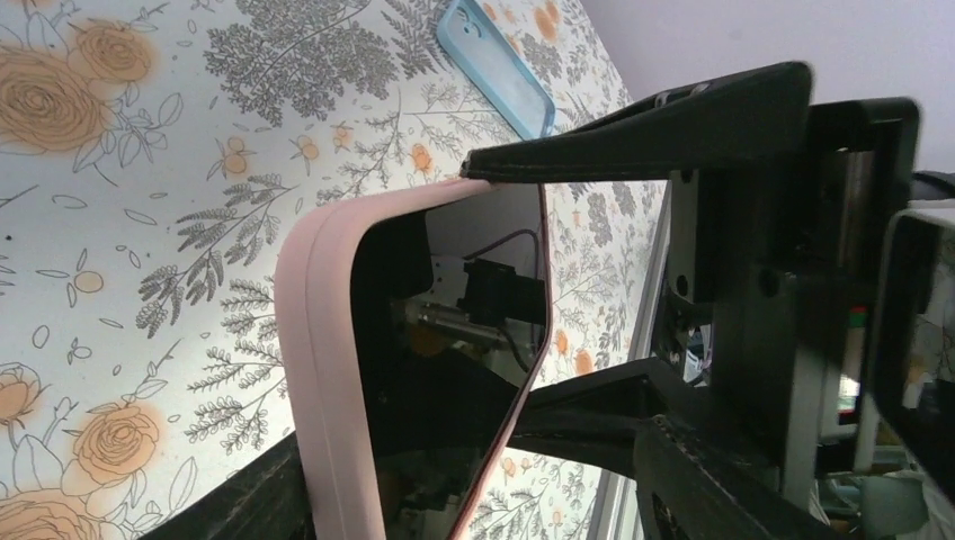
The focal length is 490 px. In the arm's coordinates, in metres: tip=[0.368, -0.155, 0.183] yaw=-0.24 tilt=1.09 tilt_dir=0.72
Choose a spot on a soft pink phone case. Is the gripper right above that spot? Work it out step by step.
Soft pink phone case: pixel (313, 270)
Going straight down, the gripper lands at: (446, 446)
Error right in the picture ≈ -0.045 m
Error up in the picture ≈ 0.022 m
Picture right, in the arm's axes = (cos(yaw), sin(yaw)) = (cos(-0.24), sin(-0.24)) = (0.971, -0.238)
Picture up, in the arm's axes = (-sin(yaw), cos(yaw)) = (0.238, 0.971)
Move = error right * picture right + error up * picture up = -0.045 * (0.971, -0.238) + 0.022 * (0.238, 0.971) = (-0.038, 0.032) m
New position = tip + move = (0.368, -0.155) + (-0.038, 0.032) = (0.330, -0.123) m
Length of the move = sqrt((-0.038)^2 + 0.032^2) = 0.050 m
Lined up (within 0.02 m)? 0.050 >= 0.02, so no
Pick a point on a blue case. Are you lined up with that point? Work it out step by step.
Blue case: pixel (472, 39)
Going straight down, the gripper lands at: (446, 446)
Error right in the picture ≈ 0.166 m
Error up in the picture ≈ 0.358 m
Picture right, in the arm's axes = (cos(yaw), sin(yaw)) = (cos(-0.24), sin(-0.24)) = (0.971, -0.238)
Picture up, in the arm's axes = (-sin(yaw), cos(yaw)) = (0.238, 0.971)
Move = error right * picture right + error up * picture up = 0.166 * (0.971, -0.238) + 0.358 * (0.238, 0.971) = (0.246, 0.308) m
New position = tip + move = (0.368, -0.155) + (0.246, 0.308) = (0.614, 0.153) m
Length of the move = sqrt(0.246^2 + 0.308^2) = 0.394 m
Lined up (within 0.02 m)? 0.394 >= 0.02, so no
